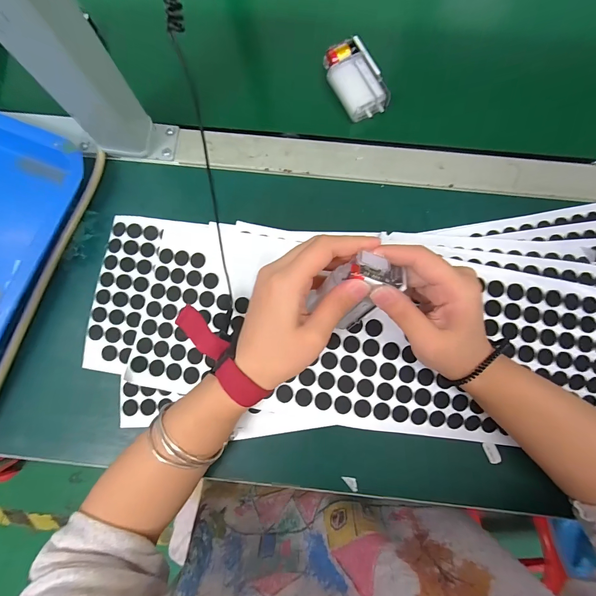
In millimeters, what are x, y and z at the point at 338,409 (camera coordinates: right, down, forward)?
(34, 94, 270)

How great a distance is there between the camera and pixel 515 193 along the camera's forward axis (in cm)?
32.1

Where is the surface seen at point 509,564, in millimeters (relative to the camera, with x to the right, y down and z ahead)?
(156, 197, 236)

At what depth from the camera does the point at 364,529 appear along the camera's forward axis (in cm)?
27.1

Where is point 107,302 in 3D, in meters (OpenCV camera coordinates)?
(-0.182, 0.004, 0.304)

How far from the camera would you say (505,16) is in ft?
2.072

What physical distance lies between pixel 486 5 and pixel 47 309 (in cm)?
91.8

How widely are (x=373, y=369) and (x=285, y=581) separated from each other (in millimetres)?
176

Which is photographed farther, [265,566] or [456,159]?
[456,159]

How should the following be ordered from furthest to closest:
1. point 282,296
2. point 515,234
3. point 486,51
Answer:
point 486,51
point 515,234
point 282,296

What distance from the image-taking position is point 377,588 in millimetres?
225

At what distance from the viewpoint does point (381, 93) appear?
1.042 ft

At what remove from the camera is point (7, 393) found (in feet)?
0.978

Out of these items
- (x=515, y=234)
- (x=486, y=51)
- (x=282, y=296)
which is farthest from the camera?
(x=486, y=51)

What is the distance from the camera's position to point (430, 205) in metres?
0.326

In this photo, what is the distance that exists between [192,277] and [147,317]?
0.057 meters

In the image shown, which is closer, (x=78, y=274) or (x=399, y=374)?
(x=399, y=374)

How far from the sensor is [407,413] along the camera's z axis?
0.893 feet

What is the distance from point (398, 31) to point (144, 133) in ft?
2.348

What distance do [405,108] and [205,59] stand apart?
0.503 metres

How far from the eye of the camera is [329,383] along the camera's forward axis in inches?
10.71

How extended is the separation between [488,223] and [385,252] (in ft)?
0.552

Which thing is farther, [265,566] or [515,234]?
[515,234]
